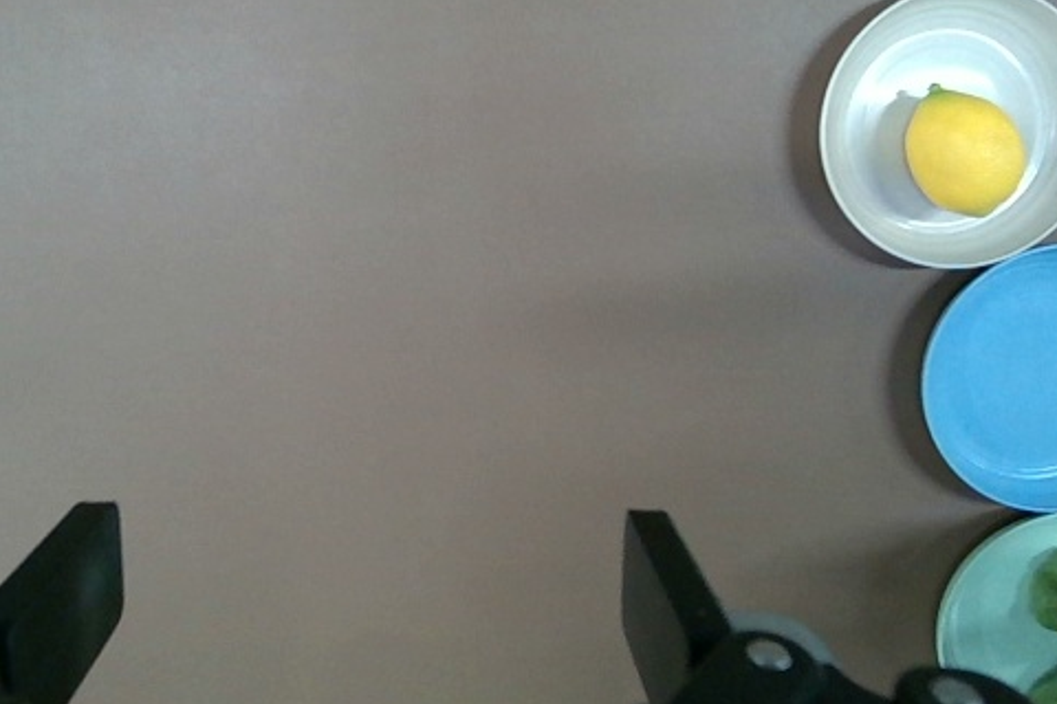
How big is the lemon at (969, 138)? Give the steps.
Physical size ≈ 7.2 cm
Edge pixels: (947, 207), (982, 101)
Apparent size = sqrt((982 - 947)^2 + (207 - 101)^2) = 112 px
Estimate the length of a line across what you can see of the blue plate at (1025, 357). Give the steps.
Physical size ≈ 19.1 cm
Edge pixels: (1023, 254), (1023, 509)
Apparent size = 509 - 254 = 255 px
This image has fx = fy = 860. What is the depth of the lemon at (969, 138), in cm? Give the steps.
Depth = focal length * physical size / apparent size = 860 * 7.2 / 112 = 55.3 cm
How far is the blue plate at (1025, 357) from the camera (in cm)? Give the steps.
Depth = focal length * physical size / apparent size = 860 * 19.1 / 255 = 64.4 cm
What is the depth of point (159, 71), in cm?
60.9
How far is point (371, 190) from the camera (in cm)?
61.7
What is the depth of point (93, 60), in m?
0.608
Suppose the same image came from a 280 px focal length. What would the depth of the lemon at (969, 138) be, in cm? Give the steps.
Depth = focal length * physical size / apparent size = 280 * 7.2 / 112 = 18.0 cm
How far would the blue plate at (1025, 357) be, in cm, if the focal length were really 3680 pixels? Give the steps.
Depth = focal length * physical size / apparent size = 3680 * 19.1 / 255 = 275.6 cm
